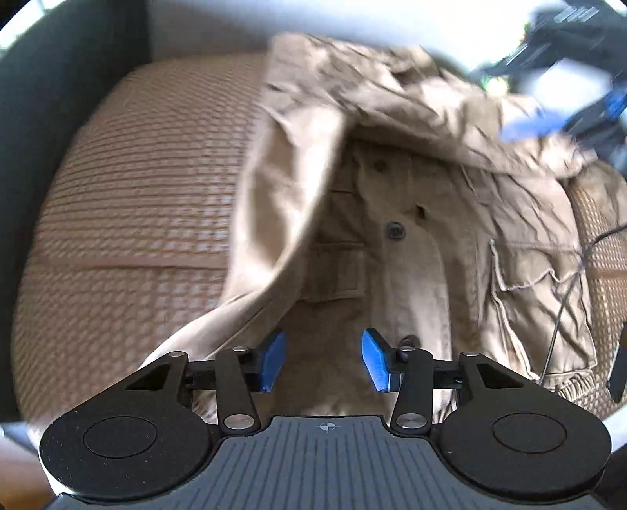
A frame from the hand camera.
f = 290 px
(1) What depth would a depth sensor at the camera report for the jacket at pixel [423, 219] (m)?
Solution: 0.303 metres
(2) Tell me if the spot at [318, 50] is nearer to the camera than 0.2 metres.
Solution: no
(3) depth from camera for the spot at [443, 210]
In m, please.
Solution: 0.312 metres
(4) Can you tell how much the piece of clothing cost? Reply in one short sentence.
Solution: No, the photo doesn't show what it cost.
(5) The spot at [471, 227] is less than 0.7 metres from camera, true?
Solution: yes
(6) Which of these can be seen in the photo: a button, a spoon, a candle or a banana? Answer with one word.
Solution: Button
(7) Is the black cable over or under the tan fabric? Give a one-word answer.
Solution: Over
